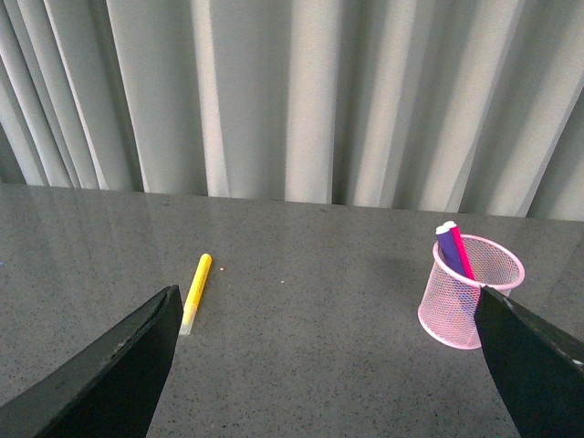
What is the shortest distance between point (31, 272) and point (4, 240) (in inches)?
4.49

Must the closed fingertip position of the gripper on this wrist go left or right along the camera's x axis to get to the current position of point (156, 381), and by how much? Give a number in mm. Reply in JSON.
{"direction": "left", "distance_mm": 41}

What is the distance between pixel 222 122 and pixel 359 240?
0.957 feet

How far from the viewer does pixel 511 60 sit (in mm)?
550

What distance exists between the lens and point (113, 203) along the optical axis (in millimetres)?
650

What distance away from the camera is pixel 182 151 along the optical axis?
0.67 metres

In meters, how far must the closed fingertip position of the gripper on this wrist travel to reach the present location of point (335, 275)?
0.40

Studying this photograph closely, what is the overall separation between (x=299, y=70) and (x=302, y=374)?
43.1 cm

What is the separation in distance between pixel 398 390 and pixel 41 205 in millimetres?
646

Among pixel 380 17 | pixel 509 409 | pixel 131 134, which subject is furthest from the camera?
pixel 131 134

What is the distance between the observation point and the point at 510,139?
2.020 ft

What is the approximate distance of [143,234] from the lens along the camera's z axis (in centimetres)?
57.0

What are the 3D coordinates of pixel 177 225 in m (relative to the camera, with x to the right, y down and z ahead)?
(-0.187, 0.002, 0.594)

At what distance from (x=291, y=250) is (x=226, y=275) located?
0.11 m

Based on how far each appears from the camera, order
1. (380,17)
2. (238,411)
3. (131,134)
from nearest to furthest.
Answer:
1. (238,411)
2. (380,17)
3. (131,134)

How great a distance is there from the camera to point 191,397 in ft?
1.11

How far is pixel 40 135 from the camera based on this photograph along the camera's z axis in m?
0.62

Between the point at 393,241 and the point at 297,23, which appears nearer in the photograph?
the point at 297,23

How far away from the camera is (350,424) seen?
1.055ft

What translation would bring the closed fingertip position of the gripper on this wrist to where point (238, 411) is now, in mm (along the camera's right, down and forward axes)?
(-57, 148, 225)

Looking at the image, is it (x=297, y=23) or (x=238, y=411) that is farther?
(x=297, y=23)

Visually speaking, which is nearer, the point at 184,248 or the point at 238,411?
the point at 238,411

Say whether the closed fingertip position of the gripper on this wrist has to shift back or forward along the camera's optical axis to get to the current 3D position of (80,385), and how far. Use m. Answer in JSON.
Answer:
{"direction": "back", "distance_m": 0.039}

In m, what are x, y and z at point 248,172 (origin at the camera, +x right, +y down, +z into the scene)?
(-0.079, -0.095, 0.662)

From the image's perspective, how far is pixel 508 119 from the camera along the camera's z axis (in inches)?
23.80

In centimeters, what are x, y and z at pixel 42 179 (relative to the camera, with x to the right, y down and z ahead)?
(-47.7, -8.6, 69.0)

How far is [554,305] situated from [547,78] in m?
0.34
